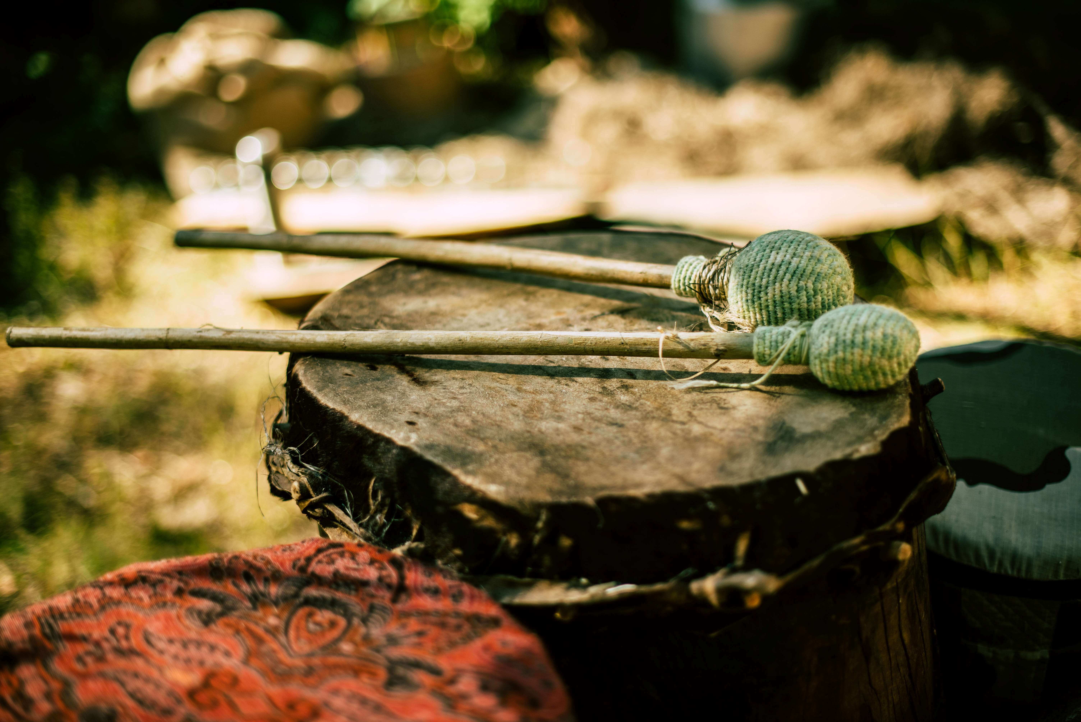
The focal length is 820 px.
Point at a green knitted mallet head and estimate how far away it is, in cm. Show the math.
Location: (771, 280)
Edges: (671, 287), (851, 274)
Apparent span = √((851 - 671)² + (287 - 274)²) = 180 px
Physical span ≈ 8.0 cm
Distance = focal length · physical span / apparent span = 820 · 8.0 / 180 = 36.4 cm
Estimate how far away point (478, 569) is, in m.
0.322
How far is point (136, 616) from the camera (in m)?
0.307
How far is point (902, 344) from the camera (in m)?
0.320
